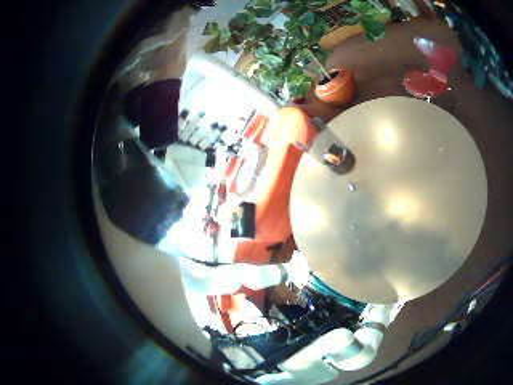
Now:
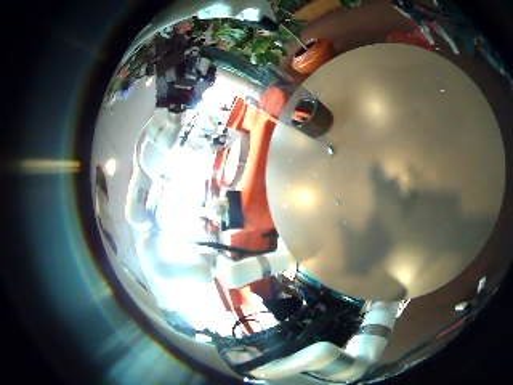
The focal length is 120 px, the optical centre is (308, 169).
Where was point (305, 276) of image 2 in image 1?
[313, 285]
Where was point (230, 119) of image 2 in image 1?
[247, 130]
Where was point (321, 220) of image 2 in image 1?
[338, 240]
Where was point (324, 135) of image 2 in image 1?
[347, 174]
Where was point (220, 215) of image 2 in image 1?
[231, 223]
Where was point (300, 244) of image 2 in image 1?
[317, 258]
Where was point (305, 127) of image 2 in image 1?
[333, 167]
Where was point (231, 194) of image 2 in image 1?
[247, 206]
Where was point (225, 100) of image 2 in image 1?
[243, 110]
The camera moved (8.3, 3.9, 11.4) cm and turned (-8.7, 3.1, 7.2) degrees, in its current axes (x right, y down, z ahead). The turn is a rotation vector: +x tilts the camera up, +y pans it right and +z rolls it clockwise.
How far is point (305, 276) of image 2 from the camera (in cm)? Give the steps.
Same point in image 1: (313, 285)
Lens distortion: too large to triangulate
Depth by eye ≈ 40.3 cm
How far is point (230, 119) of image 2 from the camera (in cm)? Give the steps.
Same point in image 1: (247, 130)
Lens distortion: too large to triangulate
Depth by eye ≈ 275.6 cm
